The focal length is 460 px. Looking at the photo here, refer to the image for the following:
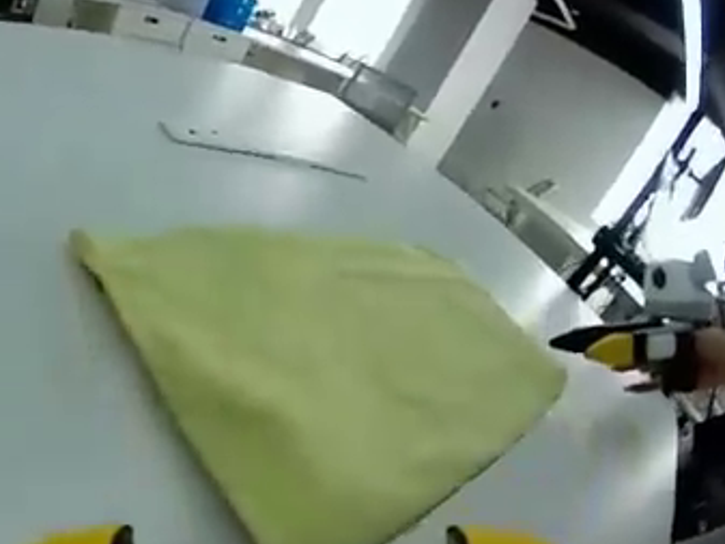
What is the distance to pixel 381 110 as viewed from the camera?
2.972 meters

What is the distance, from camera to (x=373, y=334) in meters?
0.282

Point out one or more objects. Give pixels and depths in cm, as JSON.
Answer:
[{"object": "folded yellow garment", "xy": [321, 375], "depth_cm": 22.3}]

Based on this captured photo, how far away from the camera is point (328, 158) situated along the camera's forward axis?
0.601 meters

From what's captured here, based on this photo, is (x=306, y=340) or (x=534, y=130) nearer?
(x=306, y=340)

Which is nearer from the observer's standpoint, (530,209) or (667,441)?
(667,441)

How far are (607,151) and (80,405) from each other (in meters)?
5.356

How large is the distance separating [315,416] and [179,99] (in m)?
0.479

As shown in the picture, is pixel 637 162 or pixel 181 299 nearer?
pixel 181 299

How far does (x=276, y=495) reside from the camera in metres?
0.151

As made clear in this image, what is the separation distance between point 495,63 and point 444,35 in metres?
0.700

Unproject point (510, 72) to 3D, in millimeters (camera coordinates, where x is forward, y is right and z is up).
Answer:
(5005, 1887, 2483)

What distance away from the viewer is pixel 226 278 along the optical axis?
248 millimetres

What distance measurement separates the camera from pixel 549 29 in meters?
4.662

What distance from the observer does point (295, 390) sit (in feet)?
0.668

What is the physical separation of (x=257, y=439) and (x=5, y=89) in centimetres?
43.6

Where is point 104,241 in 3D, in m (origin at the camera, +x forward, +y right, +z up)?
(0.218, -0.138, 0.020)

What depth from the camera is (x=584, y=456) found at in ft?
1.060
